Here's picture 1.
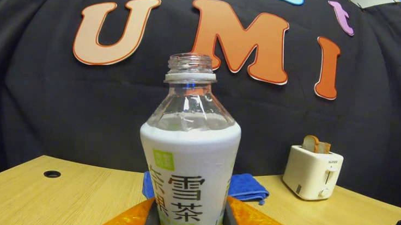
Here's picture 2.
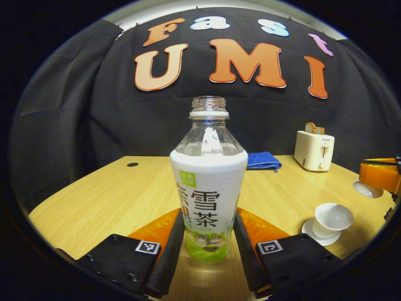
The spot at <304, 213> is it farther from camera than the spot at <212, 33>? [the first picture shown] No
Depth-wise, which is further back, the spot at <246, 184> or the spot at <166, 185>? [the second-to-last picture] The spot at <246, 184>
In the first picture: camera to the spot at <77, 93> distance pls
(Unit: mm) ~445 mm
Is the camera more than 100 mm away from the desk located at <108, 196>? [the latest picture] Yes
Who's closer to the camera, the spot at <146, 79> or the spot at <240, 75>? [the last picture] The spot at <240, 75>
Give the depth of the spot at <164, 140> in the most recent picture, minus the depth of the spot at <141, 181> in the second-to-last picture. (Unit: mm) 181 mm
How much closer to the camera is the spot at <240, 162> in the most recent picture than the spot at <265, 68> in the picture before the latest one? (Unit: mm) 435 mm
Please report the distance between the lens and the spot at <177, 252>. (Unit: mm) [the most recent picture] ~75 mm
